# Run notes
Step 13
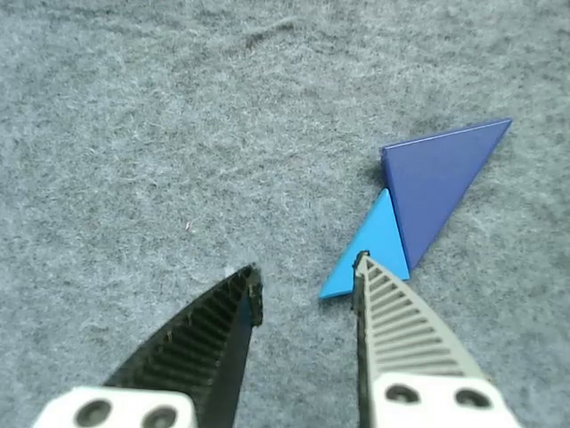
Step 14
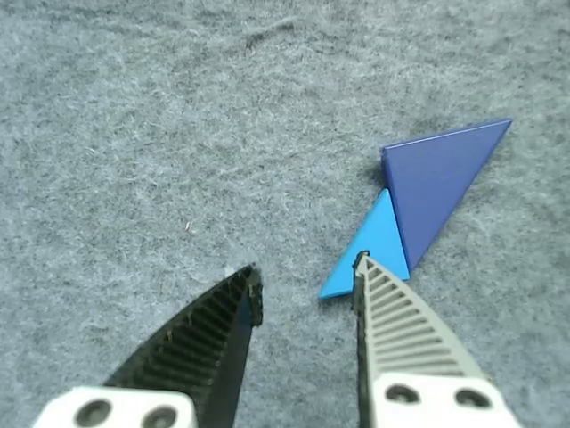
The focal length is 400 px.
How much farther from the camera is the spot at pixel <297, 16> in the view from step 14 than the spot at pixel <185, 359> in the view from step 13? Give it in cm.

6.8 cm.

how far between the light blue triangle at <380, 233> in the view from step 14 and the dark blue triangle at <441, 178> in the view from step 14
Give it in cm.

2.9 cm.

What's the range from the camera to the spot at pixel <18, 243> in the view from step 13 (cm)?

16.8 cm.

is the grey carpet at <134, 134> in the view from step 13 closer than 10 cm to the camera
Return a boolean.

False

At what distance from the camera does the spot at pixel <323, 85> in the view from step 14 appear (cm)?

15.8 cm.

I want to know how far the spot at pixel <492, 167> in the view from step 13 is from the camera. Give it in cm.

15.3 cm.

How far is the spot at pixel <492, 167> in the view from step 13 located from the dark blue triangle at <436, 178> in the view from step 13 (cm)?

2.5 cm.

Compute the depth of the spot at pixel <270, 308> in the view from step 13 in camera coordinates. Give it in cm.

15.9 cm.

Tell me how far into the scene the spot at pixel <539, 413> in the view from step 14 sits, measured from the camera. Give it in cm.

15.1 cm.

